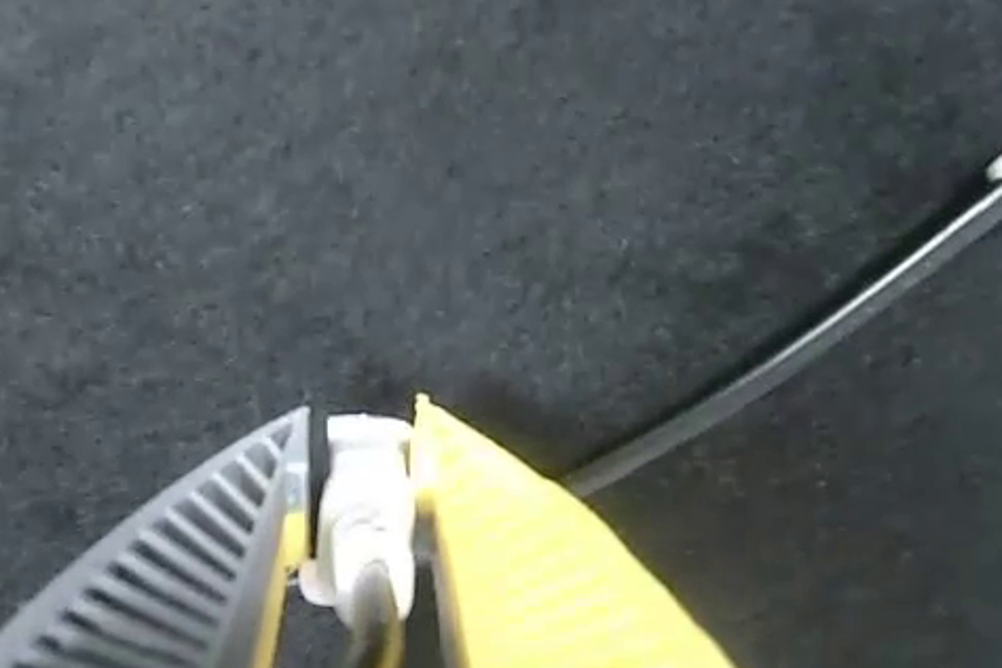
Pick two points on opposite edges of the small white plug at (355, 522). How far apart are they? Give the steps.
Physical size ≈ 1.1 cm
Edges: (317, 522), (412, 524)
Apparent size = √((412 − 317)² + (524 − 522)²) = 95 px
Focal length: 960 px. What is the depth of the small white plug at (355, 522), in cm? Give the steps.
Depth = focal length × physical size ÷ apparent size = 960 × 1.1 ÷ 95 = 11.1 cm
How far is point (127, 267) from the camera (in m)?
0.129
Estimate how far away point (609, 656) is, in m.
0.087
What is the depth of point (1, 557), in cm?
14.0
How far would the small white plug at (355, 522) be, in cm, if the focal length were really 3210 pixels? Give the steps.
Depth = focal length × physical size ÷ apparent size = 3210 × 1.1 ÷ 95 = 37.2 cm
